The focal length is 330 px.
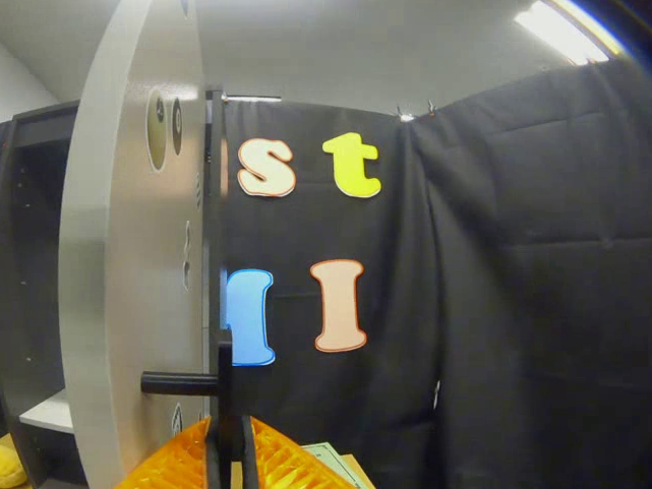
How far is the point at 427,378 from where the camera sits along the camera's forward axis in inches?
34.80

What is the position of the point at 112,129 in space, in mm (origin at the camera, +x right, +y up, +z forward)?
(-67, 48, 87)

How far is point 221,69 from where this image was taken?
115.2 cm

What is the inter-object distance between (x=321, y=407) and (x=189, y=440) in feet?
2.963

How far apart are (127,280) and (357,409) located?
99.7 centimetres

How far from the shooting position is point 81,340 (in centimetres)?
7.5

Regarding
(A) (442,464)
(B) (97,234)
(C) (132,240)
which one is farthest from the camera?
(A) (442,464)

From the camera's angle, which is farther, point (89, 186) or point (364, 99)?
point (364, 99)

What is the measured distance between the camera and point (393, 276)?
102.2 cm

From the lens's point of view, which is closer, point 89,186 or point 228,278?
point 89,186

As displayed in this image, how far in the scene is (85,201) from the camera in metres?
0.081

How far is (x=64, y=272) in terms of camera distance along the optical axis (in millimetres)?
76

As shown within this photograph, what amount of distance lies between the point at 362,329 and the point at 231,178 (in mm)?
662

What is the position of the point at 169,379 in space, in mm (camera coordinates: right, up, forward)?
(-63, -65, 114)

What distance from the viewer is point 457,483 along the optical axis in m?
0.654

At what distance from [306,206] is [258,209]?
0.492 feet

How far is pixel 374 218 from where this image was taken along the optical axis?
1064 millimetres

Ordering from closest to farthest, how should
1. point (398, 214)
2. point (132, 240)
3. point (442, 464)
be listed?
1. point (132, 240)
2. point (442, 464)
3. point (398, 214)

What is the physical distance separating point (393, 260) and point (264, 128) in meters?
0.654

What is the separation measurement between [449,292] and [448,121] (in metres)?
0.631

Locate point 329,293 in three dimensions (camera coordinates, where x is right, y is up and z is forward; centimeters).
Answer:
(1.2, -16.2, 96.0)

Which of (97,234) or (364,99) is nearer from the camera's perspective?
(97,234)

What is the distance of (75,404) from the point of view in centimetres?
7.0
